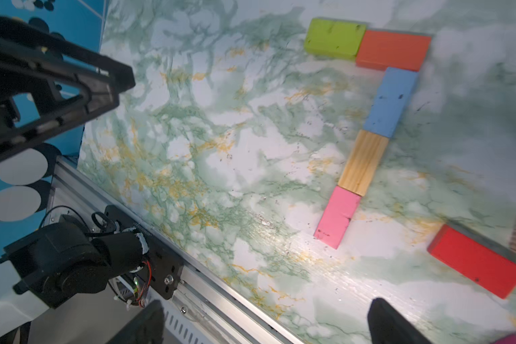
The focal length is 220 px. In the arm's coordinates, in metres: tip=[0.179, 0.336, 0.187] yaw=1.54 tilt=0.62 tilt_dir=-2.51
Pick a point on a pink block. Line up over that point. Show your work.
Pink block: pixel (340, 208)
Where the gripper would land: (323, 236)
Offset right in the image ≈ 0.019 m
Offset up in the image ≈ 0.029 m
Image right, in the arm's axes = (cos(yaw), sin(yaw)) = (cos(1.54), sin(1.54)) = (0.031, 1.000)
Image up, in the arm's axes = (-sin(yaw), cos(yaw)) = (-1.000, 0.031)
Move = offset right × image right + offset up × image up = 0.019 × (0.031, 1.000) + 0.029 × (-1.000, 0.031) = (-0.028, 0.020) m
Target = tip + move = (0.179, 0.336) + (-0.028, 0.020) = (0.151, 0.356) m
Length of the move = √((-0.028)² + 0.020²) = 0.034 m
Lined up before moving (within 0.02 m)? 0.034 ≥ 0.02, so no
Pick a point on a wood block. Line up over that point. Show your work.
Wood block: pixel (369, 147)
Where the gripper would land: (323, 236)
Offset right in the image ≈ 0.046 m
Offset up in the image ≈ 0.088 m
Image right, in the arm's axes = (cos(yaw), sin(yaw)) = (cos(1.54), sin(1.54)) = (0.031, 1.000)
Image up, in the arm's axes = (-sin(yaw), cos(yaw)) = (-1.000, 0.031)
Move = offset right × image right + offset up × image up = 0.046 × (0.031, 1.000) + 0.088 × (-1.000, 0.031) = (-0.087, 0.049) m
Target = tip + move = (0.179, 0.336) + (-0.087, 0.049) = (0.092, 0.385) m
Length of the move = √((-0.087)² + 0.049²) = 0.100 m
Lined up before moving (within 0.02 m)? 0.100 ≥ 0.02, so no
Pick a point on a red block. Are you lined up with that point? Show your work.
Red block: pixel (488, 268)
Where the gripper would land: (323, 236)
Offset right in the image ≈ 0.139 m
Offset up in the image ≈ -0.015 m
Image right, in the arm's axes = (cos(yaw), sin(yaw)) = (cos(1.54), sin(1.54)) = (0.031, 1.000)
Image up, in the arm's axes = (-sin(yaw), cos(yaw)) = (-1.000, 0.031)
Move = offset right × image right + offset up × image up = 0.139 × (0.031, 1.000) + (-0.015) × (-1.000, 0.031) = (0.019, 0.139) m
Target = tip + move = (0.179, 0.336) + (0.019, 0.139) = (0.198, 0.475) m
Length of the move = √(0.019² + 0.139²) = 0.140 m
Lined up (within 0.02 m)? 0.140 ≥ 0.02, so no
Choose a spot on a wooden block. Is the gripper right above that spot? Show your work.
Wooden block: pixel (387, 49)
Where the gripper would land: (323, 236)
Offset right in the image ≈ 0.063 m
Offset up in the image ≈ 0.178 m
Image right, in the arm's axes = (cos(yaw), sin(yaw)) = (cos(1.54), sin(1.54)) = (0.031, 1.000)
Image up, in the arm's axes = (-sin(yaw), cos(yaw)) = (-1.000, 0.031)
Move = offset right × image right + offset up × image up = 0.063 × (0.031, 1.000) + 0.178 × (-1.000, 0.031) = (-0.176, 0.069) m
Target = tip + move = (0.179, 0.336) + (-0.176, 0.069) = (0.003, 0.405) m
Length of the move = √((-0.176)² + 0.069²) = 0.189 m
Lined up (within 0.02 m)? 0.189 ≥ 0.02, so no
